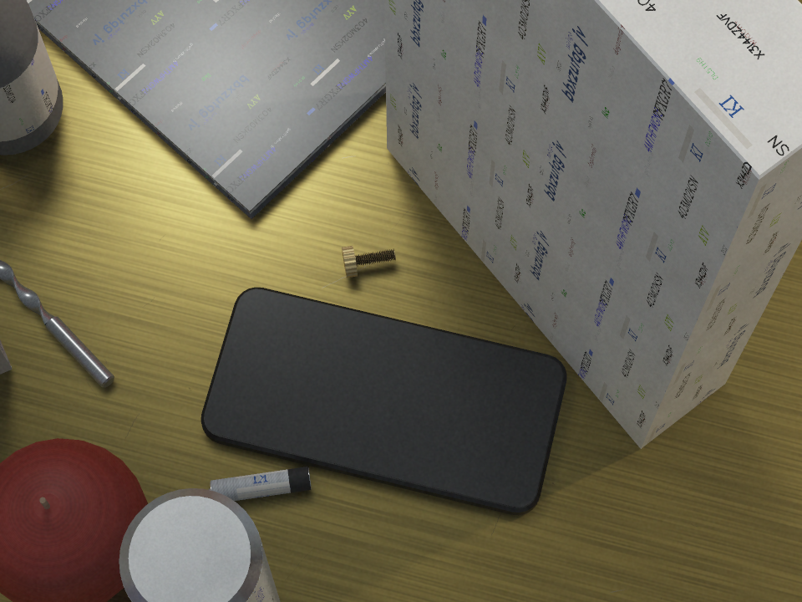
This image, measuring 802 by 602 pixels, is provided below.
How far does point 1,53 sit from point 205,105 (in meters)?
0.110

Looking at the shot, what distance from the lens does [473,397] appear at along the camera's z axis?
829mm

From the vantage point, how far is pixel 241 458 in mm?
828

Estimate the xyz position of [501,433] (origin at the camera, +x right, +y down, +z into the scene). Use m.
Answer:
(0.045, 0.059, 0.823)

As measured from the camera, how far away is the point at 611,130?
0.627 meters

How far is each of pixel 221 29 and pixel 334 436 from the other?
0.212 m

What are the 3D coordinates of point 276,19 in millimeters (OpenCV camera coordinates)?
(-60, -137, 895)

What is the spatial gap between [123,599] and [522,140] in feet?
0.895

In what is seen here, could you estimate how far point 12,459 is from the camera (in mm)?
769

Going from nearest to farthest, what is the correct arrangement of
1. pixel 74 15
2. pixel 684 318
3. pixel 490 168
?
pixel 684 318
pixel 490 168
pixel 74 15

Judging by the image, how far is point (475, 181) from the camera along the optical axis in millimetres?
793

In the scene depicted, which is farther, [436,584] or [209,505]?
[436,584]

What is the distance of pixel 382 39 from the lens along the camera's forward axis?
2.922 ft

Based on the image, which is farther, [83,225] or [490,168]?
[83,225]

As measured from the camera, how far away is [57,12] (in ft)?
2.941

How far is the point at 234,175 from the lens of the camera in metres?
0.866

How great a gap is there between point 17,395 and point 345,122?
20.1 centimetres
